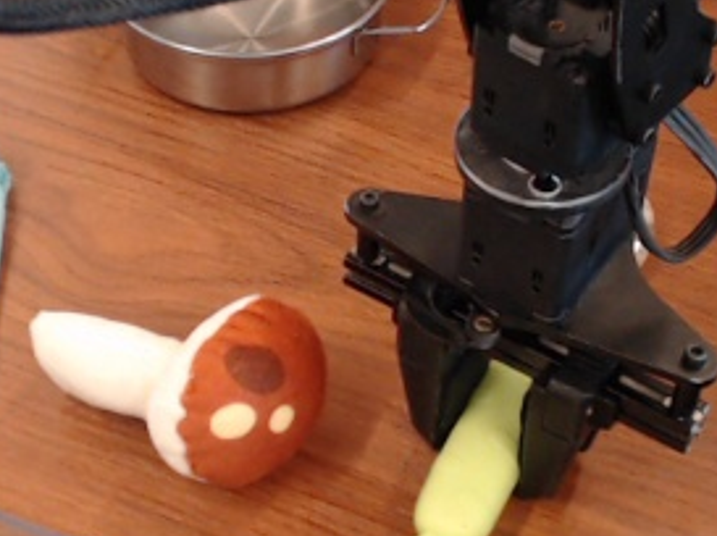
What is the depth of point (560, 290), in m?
0.371
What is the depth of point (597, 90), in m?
0.332
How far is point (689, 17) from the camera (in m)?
0.331
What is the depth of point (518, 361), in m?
0.405
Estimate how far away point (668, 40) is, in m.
0.330
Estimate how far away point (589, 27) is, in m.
0.333
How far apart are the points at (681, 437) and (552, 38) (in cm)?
11.1
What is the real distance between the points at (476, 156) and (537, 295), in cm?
4.1
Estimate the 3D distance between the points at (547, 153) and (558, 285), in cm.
3.8
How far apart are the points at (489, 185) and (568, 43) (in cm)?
3.7
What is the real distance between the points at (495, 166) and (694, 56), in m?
0.049
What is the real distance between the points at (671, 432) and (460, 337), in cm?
6.0
